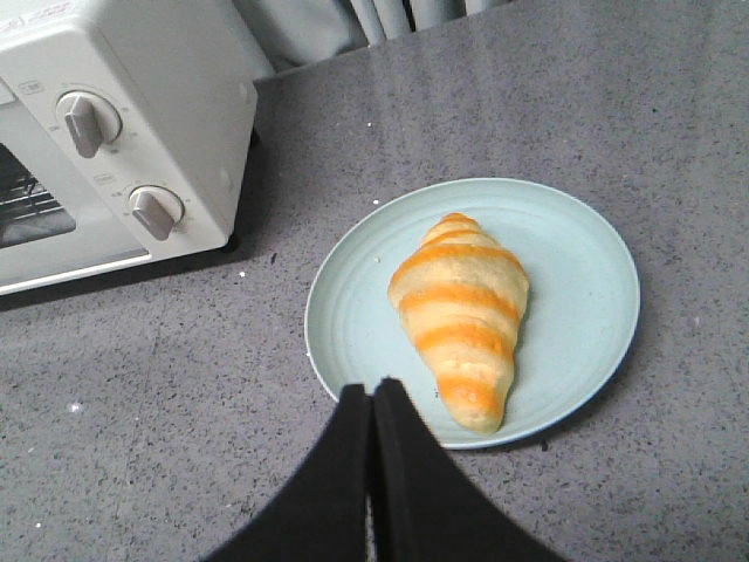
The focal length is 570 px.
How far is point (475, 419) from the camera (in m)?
0.30
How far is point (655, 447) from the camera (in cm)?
28.5
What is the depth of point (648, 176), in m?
0.40
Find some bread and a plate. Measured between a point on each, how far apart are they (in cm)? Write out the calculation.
Bread: at (459, 293), depth ≈ 32.1 cm
Plate: at (583, 299), depth ≈ 34.6 cm
Difference across the image ≈ 7.8 cm
Depth difference = 34.6 − 32.1 = 2.5 cm
Straight-line distance = √(difference across the image² + depth difference²) = √(7.8² + 2.5²) = 8.2 cm
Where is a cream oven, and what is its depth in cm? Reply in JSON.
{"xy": [129, 98], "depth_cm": 33.8}
